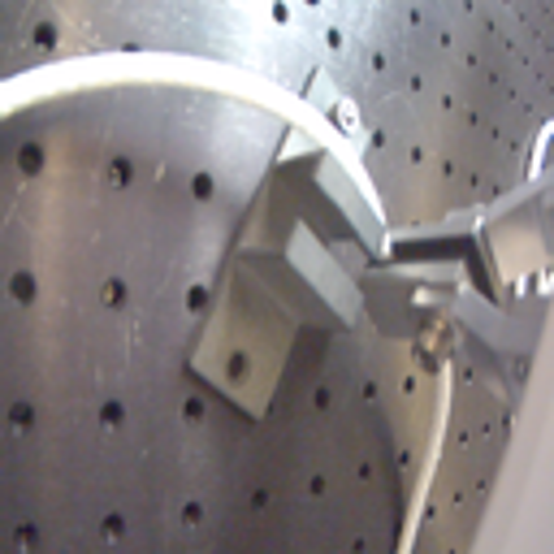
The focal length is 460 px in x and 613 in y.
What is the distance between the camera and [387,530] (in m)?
0.18

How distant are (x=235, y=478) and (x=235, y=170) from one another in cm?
7.1

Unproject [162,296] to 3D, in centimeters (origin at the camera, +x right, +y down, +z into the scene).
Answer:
(-3.2, 0.3, 12.1)

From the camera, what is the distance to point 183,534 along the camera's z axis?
0.12 metres

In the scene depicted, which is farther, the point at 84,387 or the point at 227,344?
the point at 227,344

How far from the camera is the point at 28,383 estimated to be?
100 mm

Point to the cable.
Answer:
[175, 67]

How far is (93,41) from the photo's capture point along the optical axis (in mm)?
107

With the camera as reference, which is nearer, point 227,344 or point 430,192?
point 227,344

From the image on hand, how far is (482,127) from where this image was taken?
0.720 ft

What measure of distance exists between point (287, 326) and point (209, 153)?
4.7 cm

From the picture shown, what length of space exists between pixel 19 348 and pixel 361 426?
121 millimetres

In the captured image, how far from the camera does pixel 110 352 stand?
4.43 inches

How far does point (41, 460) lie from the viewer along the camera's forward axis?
0.10m

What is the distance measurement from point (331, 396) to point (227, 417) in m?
0.04

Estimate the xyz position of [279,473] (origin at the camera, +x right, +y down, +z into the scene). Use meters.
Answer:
(-0.001, 0.048, 0.146)

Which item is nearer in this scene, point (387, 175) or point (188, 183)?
point (188, 183)

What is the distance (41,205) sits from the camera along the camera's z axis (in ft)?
0.33
